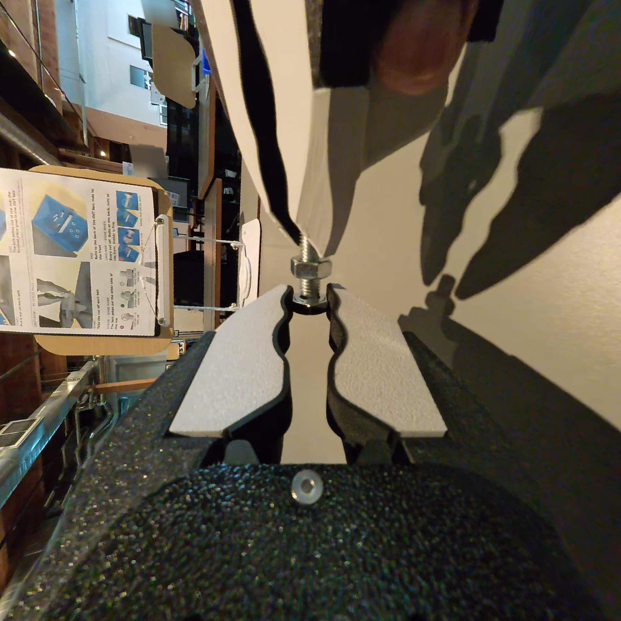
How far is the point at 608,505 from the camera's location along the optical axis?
9.1 centimetres

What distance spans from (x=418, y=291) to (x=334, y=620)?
0.499ft

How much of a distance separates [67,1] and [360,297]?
8.93m

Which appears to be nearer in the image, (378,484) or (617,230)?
(378,484)

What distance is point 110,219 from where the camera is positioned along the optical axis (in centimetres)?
47.6

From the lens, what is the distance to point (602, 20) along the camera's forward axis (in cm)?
9.2

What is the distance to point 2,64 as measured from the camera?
9.401 feet

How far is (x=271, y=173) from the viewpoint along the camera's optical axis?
0.335 ft

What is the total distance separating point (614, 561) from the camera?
0.09 meters

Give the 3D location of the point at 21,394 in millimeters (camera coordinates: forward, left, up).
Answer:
(4212, 4672, -1357)

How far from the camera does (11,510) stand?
379.3 cm

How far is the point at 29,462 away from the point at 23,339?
6.569ft

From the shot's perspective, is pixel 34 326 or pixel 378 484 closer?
pixel 378 484

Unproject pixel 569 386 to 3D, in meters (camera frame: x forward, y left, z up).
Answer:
(0.100, -0.100, -0.029)

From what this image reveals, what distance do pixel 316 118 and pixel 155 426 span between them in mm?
85

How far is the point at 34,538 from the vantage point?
4.30 meters

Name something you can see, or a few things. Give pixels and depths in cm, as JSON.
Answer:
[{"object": "instruction sheet", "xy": [77, 252], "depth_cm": 47.4}, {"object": "hex nut", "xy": [311, 267], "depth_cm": 11.0}, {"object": "silver bolt", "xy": [306, 287], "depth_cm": 11.7}]

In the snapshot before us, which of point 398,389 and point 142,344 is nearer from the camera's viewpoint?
point 398,389
